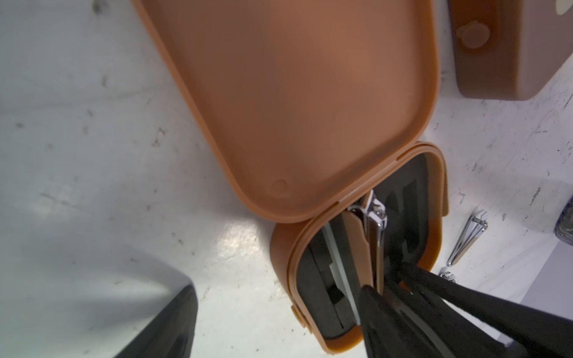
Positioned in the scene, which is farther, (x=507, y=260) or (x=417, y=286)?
(x=507, y=260)

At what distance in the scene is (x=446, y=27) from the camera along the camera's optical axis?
117mm

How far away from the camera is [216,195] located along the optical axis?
86 millimetres

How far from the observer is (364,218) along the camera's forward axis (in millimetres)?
103

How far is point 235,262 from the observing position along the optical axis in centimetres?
10.1

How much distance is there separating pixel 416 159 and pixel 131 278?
142mm

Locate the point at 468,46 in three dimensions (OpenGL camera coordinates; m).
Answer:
(0.097, 0.067, -0.116)

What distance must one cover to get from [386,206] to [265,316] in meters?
0.091

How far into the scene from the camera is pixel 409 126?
107 mm

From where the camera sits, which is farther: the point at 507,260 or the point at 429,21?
the point at 507,260

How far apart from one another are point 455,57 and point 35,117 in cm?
18.8

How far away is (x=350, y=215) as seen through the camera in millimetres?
99

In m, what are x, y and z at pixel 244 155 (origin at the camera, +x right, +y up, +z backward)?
(-0.016, 0.008, -0.077)

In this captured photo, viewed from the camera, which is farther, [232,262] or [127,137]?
[232,262]

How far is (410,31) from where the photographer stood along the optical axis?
9.6 cm

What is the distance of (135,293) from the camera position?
8.3 centimetres
